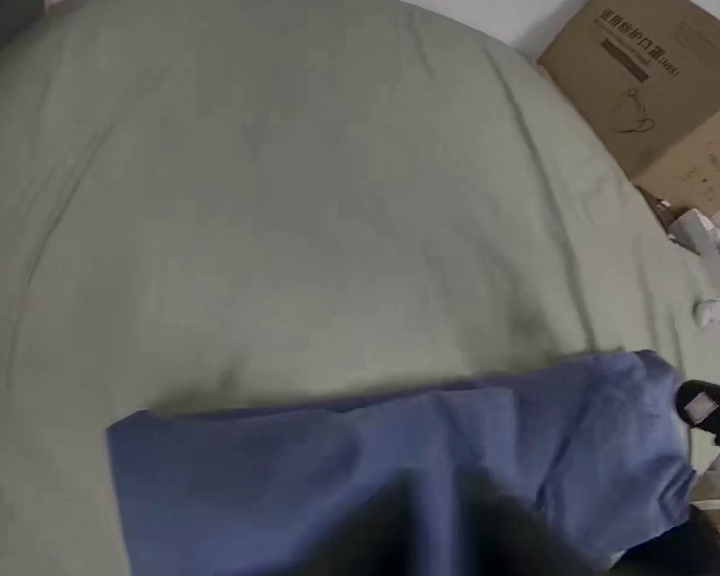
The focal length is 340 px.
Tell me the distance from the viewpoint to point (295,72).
approximately 35.1 cm
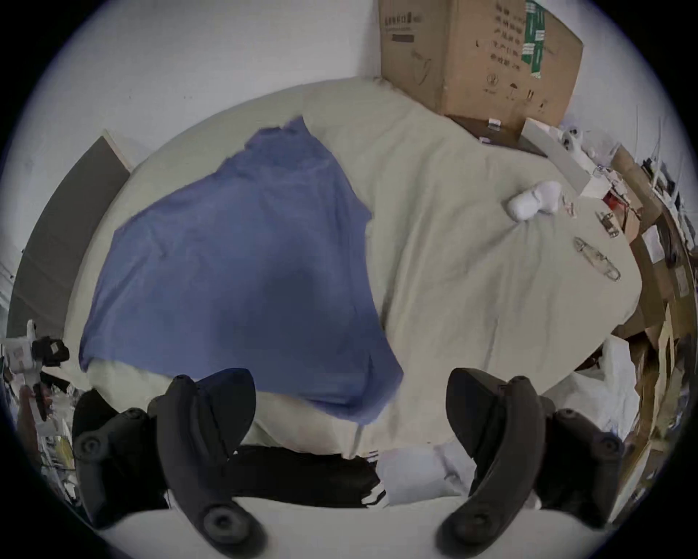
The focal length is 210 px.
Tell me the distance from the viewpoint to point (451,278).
approximately 19.9 cm
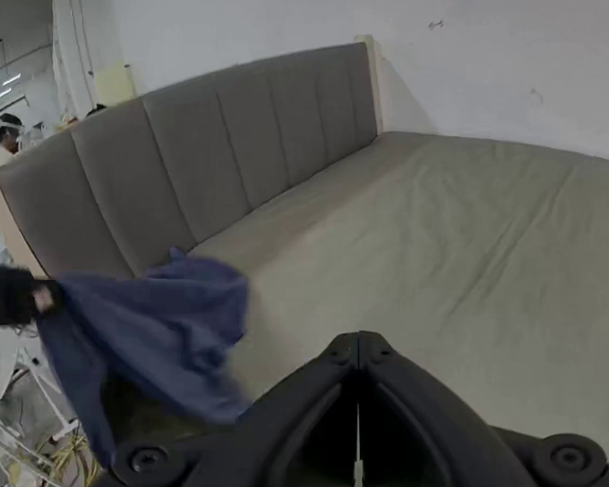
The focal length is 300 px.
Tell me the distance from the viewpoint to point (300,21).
approximately 106.8 cm
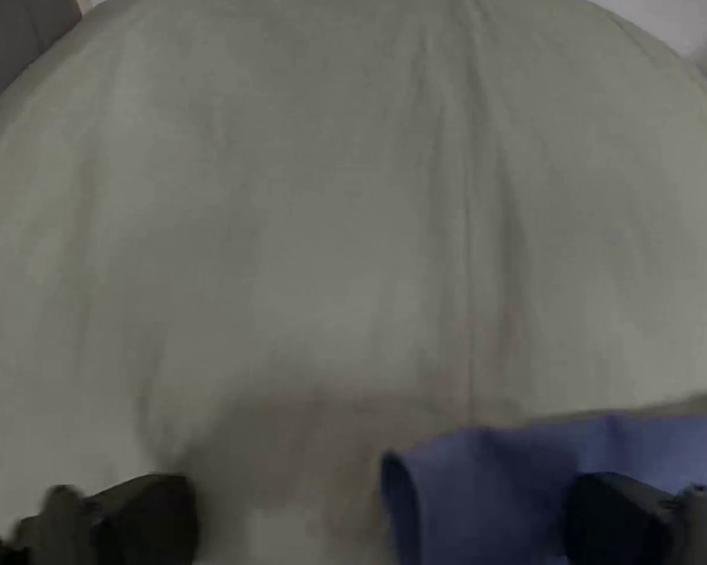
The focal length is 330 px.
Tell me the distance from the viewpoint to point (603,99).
approximately 14.5 cm
